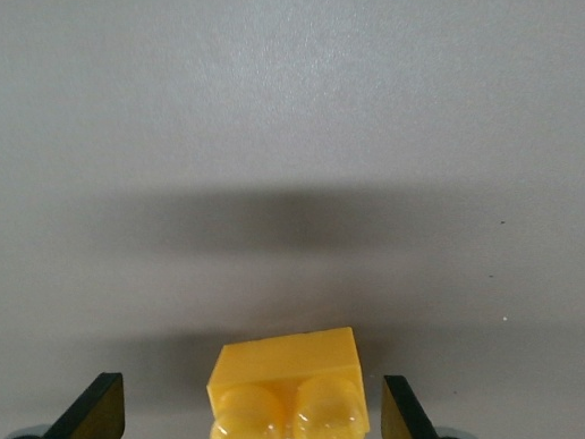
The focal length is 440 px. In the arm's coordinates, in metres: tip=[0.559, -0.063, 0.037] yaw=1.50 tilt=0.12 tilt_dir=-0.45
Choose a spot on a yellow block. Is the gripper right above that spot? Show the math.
Yellow block: at (282, 389)
Spot straight below the gripper: (261, 351)
Gap right in the image: about 0.010 m
Gap up in the image: about -0.008 m
Image right, in the arm's axes = (cos(yaw), sin(yaw)) = (cos(1.50), sin(1.50)) = (0.071, 0.997)
Image up, in the arm's axes = (-sin(yaw), cos(yaw)) = (-0.997, 0.071)
Move = gap right * image right + gap up * image up = 0.010 * (0.071, 0.997) + (-0.008) * (-0.997, 0.071) = (0.009, 0.009) m
Goal = tip + move = (0.559, -0.063) + (0.009, 0.009) = (0.568, -0.054) m
Distance to move = sqrt(0.009^2 + 0.009^2) = 0.013 m
Lined up (within 0.02 m)? 0.013 < 0.02, so yes
